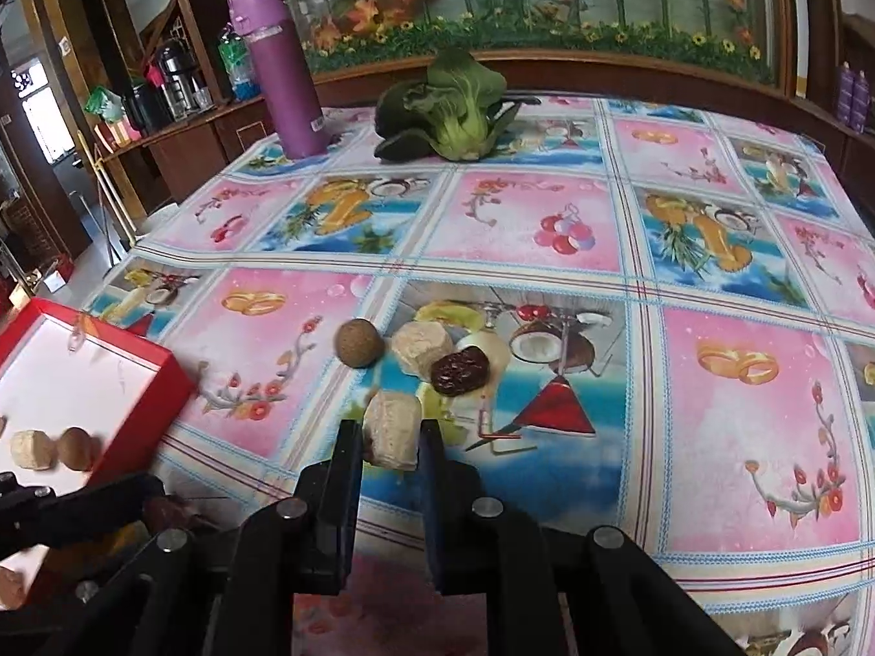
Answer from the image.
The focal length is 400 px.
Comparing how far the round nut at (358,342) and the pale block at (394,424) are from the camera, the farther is the round nut.
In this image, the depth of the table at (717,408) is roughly 13 centimetres.
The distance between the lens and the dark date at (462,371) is 16 centimetres.
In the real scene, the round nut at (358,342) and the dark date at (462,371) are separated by 5 centimetres, point to point.
